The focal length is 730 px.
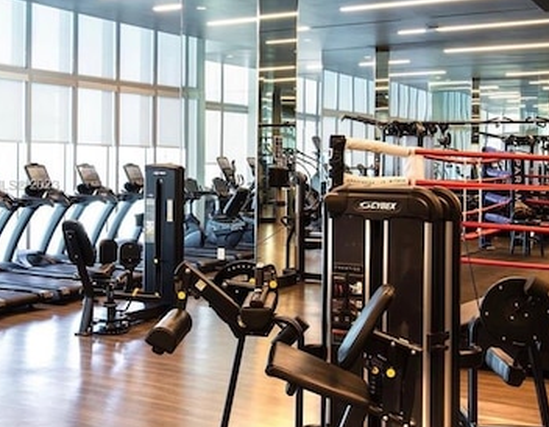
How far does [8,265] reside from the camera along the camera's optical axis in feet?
28.9

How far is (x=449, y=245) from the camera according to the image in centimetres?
322

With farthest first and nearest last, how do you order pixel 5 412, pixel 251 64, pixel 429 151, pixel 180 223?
1. pixel 251 64
2. pixel 180 223
3. pixel 429 151
4. pixel 5 412

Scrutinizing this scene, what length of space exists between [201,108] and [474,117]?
8.22m

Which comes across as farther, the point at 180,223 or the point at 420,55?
the point at 420,55

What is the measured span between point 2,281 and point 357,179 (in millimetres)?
5075

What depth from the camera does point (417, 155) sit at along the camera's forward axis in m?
5.09

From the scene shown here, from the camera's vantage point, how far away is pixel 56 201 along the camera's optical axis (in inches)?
342

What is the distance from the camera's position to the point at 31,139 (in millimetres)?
10590

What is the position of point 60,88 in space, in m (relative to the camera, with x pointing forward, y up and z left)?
(10.88, 1.80, 3.04)

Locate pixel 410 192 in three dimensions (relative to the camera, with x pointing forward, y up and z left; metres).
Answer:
(3.20, 0.09, -0.60)

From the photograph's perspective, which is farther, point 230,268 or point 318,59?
point 318,59

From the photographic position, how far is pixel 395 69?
15.2 m

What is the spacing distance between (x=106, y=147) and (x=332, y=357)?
8.89 m

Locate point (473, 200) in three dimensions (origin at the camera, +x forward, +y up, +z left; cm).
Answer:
(1028, 19, -285)

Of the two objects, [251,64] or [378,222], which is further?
[251,64]

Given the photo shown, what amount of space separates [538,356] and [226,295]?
1479 mm

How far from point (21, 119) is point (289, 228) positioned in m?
4.28

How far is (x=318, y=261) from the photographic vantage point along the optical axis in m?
9.87

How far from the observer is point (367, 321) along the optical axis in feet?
9.49

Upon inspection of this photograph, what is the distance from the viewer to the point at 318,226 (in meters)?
11.1

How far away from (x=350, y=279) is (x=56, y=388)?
2175 millimetres

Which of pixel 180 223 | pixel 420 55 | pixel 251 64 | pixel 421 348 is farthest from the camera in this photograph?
pixel 420 55
